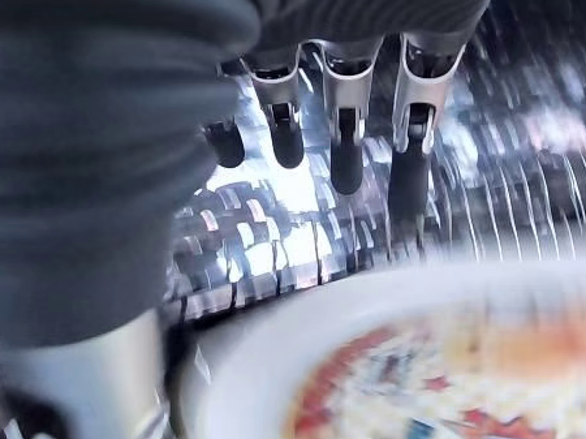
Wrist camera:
(1) Which one's further back, the spot at (86, 318) or the spot at (546, 374)?
Solution: The spot at (546, 374)
(2) What distance separates the spot at (387, 16) from the camera? Roughly is fine. Spell it out.
Solution: Eight centimetres
(3) What's the camera's distance to the spot at (78, 374)? Roughly is fine. Spell it out.
Solution: Seven centimetres
(4) how about the spot at (326, 375), is it farther than 19 centimetres from the camera
(yes/no)
Solution: No
